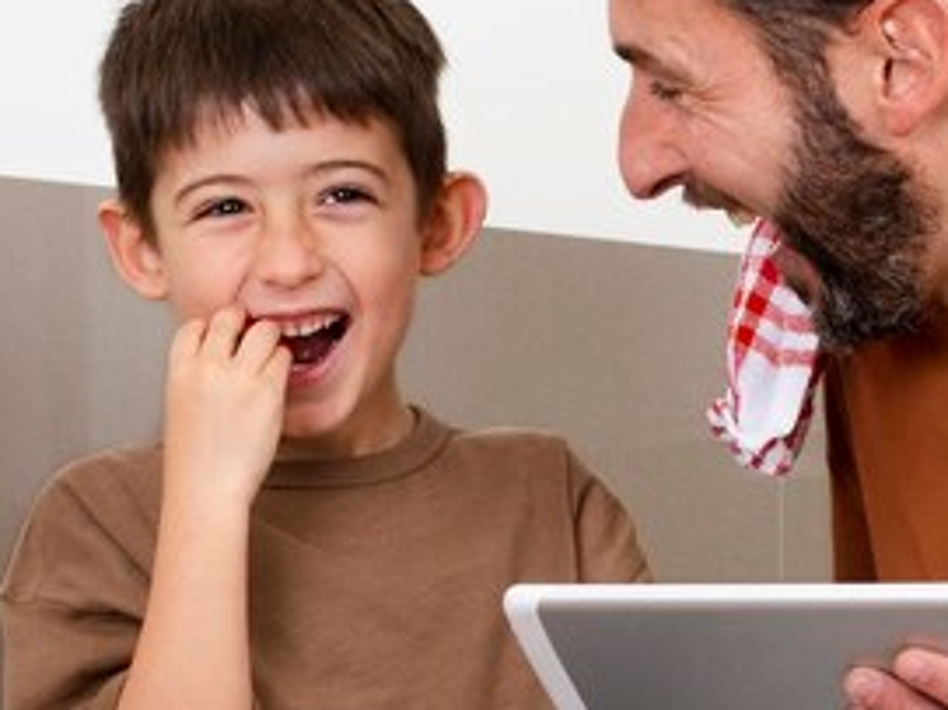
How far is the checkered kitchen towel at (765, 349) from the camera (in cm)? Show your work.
Opposite edges: (774, 232), (730, 452)
True span ≈ 11.3 cm
Apparent span = √((774 − 730)² + (452 − 232)²) = 224 px
Focal length ≈ 3330 px
Distance = focal length × true span ÷ apparent span = 3330 × 11.3 ÷ 224 = 168.0 cm
